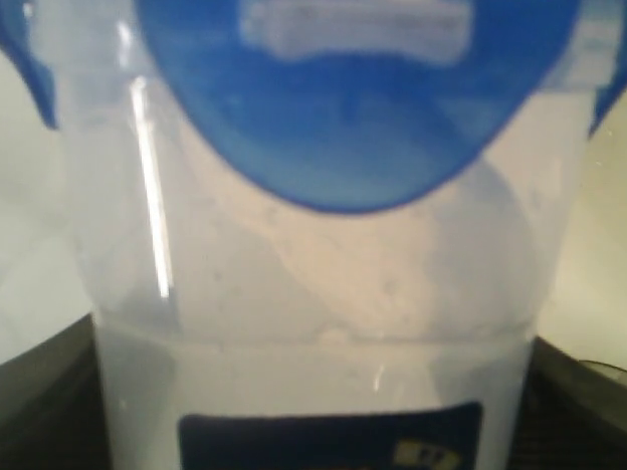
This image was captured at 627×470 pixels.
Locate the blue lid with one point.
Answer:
[364,93]

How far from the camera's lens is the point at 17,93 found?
38.1 cm

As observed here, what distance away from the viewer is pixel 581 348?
0.291 m

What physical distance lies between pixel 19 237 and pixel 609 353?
15.58 inches

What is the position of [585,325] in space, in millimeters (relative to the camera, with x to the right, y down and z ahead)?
(143, 48, 267)

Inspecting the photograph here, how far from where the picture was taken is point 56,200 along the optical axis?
38.3cm

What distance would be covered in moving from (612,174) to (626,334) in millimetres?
121

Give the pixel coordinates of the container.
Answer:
[314, 294]

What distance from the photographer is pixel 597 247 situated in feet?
0.674

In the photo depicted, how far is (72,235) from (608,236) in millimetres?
355

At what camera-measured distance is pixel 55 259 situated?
37.9 cm

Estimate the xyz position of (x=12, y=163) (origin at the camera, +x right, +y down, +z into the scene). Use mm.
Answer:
(-227, -55, 375)

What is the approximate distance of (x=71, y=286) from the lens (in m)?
0.380

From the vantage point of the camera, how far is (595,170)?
0.561 feet

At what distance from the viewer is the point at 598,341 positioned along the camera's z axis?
0.272 meters
